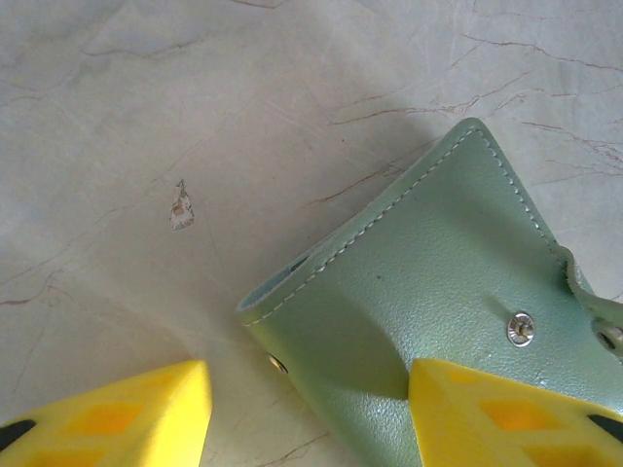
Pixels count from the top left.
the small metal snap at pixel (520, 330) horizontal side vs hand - Right
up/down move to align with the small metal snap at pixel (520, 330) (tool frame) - 0.6 cm up
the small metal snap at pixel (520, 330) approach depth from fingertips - 1.0 cm
